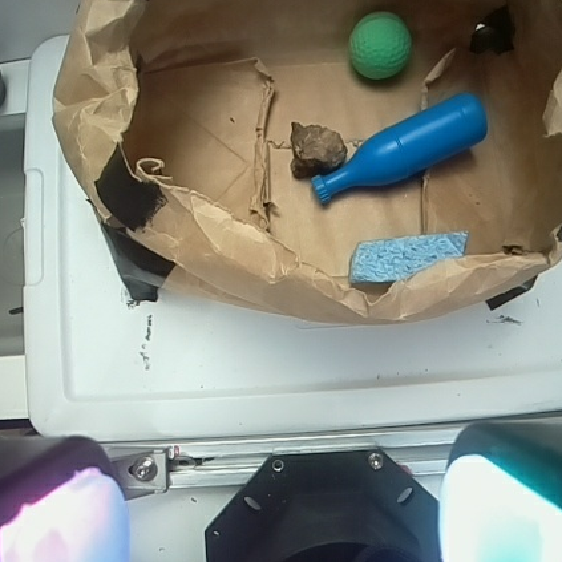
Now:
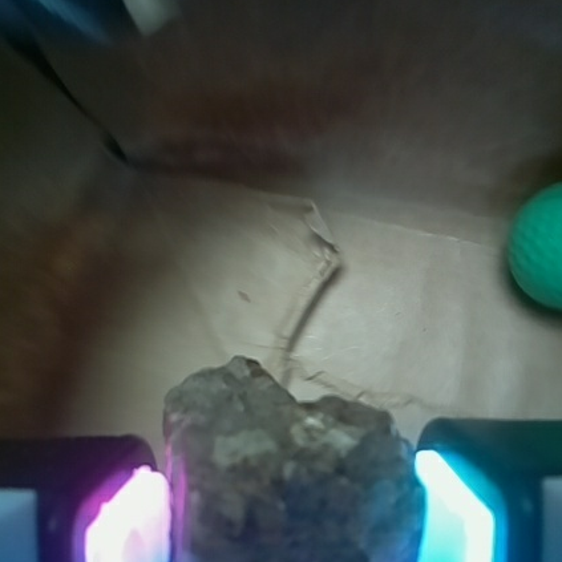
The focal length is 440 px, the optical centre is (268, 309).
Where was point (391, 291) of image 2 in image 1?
[304, 96]
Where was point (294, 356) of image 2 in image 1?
[268, 139]
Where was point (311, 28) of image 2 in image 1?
out of view
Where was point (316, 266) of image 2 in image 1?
[265, 92]
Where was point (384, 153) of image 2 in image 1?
[279, 28]
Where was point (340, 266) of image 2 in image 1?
[275, 91]
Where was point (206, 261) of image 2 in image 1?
[205, 110]
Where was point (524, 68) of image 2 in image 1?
out of view
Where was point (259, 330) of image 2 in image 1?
[247, 132]
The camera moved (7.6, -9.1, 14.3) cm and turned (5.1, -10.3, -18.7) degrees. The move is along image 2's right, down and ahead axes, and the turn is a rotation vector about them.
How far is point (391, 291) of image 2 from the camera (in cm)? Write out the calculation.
Match in image 1: (304, 96)
Lens distortion: small
Without the rotation = (304, 96) rotated by (-5.1, 10.3, 18.7) degrees = (443, 169)
Shift in y = 169 - 291 = -122 px
Pixels from centre = 169 - 309 = -140 px
Depth = (focal length * move down - pixels from centre * move ahead) / shift = (440 * (-9.1) - (-140) * 14.3) / (-122) = (-4004 - (-2002)) / (-122) = -2002 / (-122) = 16.4 cm
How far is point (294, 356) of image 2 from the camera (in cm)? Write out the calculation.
Match in image 1: (268, 139)
Lens distortion: small
Without the rotation = (268, 139) rotated by (-5.1, 10.3, 18.7) degrees = (394, 200)
Shift in y = 200 - 356 = -156 px
Pixels from centre = 200 - 309 = -109 px
Depth = (focal length * move down - pixels from centre * move ahead) / shift = (440 * (-9.1) - (-109) * 14.3) / (-156) = (-4004 - (-1558.7)) / (-156) = -2445.3 / (-156) = 15.7 cm
